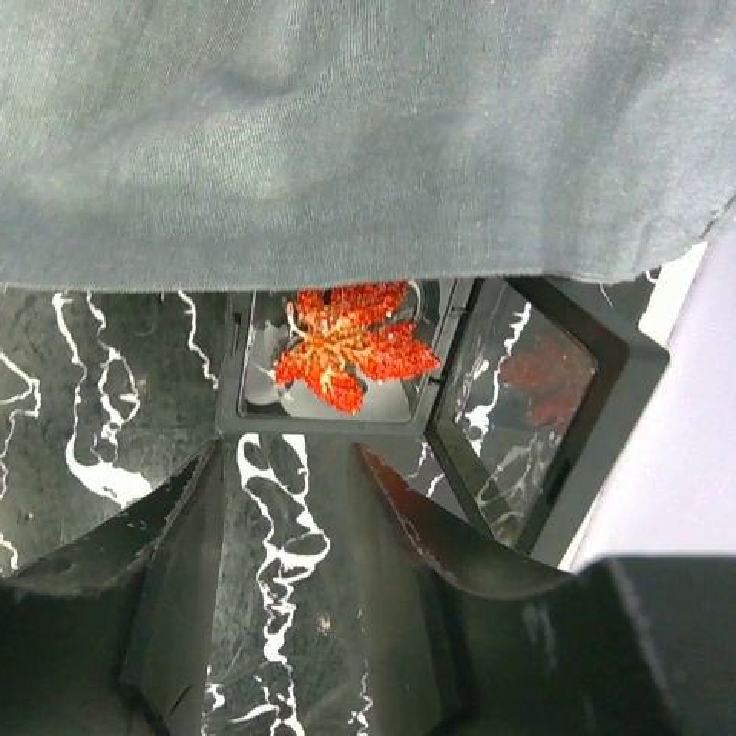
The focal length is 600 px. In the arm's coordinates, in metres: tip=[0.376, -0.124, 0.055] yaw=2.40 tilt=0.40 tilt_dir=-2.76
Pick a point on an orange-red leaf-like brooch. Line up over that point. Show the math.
Orange-red leaf-like brooch: at (342, 325)
Spot straight below the gripper: (262, 369)
Gap right in the picture: about 0.021 m
Gap up in the picture: about 0.020 m
Picture right, in the arm's axes = (cos(yaw), sin(yaw)) = (cos(2.40), sin(2.40)) = (-0.737, 0.675)
Picture up, in the arm's axes = (-sin(yaw), cos(yaw)) = (-0.675, -0.737)
Move = gap right * picture right + gap up * picture up = 0.021 * (-0.737, 0.675) + 0.020 * (-0.675, -0.737) = (-0.029, -0.001) m
Goal = tip + move = (0.376, -0.124) + (-0.029, -0.001) = (0.347, -0.125) m
Length of the move = sqrt((-0.029)^2 + (-0.001)^2) = 0.029 m
Lined up before the move (within 0.02 m)? 0.029 >= 0.02, so no
